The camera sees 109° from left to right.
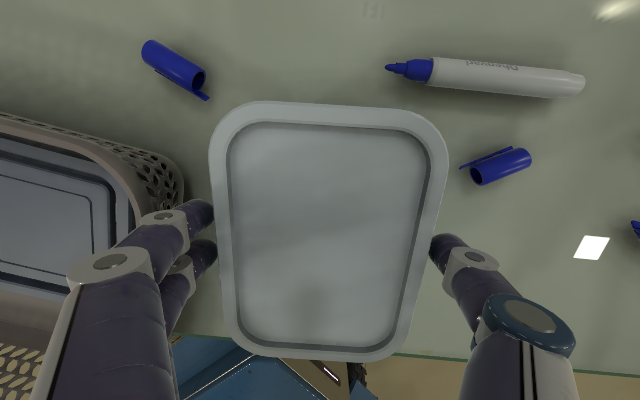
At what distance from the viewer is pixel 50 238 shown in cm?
15.0

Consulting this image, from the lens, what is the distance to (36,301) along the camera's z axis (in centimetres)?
22.4

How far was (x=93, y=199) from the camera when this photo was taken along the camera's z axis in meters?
0.14

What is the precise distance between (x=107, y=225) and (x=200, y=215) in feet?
0.28

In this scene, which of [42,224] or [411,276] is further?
[42,224]

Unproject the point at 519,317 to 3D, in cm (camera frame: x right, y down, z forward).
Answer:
(5.8, 3.4, 6.7)

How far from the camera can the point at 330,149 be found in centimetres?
9.7

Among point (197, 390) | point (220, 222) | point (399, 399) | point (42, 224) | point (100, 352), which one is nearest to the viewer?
point (100, 352)

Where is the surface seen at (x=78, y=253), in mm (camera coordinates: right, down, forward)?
(-159, 35, 153)

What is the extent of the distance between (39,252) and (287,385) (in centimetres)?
49.9

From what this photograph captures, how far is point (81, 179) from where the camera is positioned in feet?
0.45

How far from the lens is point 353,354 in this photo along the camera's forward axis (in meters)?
0.13

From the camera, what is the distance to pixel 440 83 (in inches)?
5.80

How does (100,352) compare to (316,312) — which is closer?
(100,352)

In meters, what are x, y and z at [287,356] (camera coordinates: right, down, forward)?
(-0.018, 0.088, 0.131)

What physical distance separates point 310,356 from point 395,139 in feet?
0.41

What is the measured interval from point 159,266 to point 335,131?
7.9 centimetres

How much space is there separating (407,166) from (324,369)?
0.64 meters

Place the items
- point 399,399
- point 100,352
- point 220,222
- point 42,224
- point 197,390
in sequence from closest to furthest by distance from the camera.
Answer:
point 100,352
point 220,222
point 42,224
point 197,390
point 399,399

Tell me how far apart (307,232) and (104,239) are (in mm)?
139

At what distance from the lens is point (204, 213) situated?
0.373ft

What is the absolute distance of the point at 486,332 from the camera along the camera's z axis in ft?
0.23

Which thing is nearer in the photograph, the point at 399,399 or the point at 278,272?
the point at 278,272
